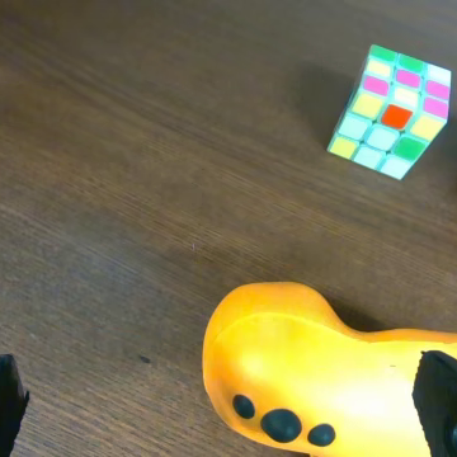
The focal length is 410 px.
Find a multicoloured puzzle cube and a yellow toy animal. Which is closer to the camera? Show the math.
Multicoloured puzzle cube: at (392, 121), depth: about 25.5 cm
Yellow toy animal: at (307, 378), depth: about 14.8 cm
Compare the depths: 14.8 < 25.5
Answer: yellow toy animal
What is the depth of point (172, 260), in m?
0.231
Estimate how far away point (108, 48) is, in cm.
32.6
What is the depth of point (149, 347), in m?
0.204
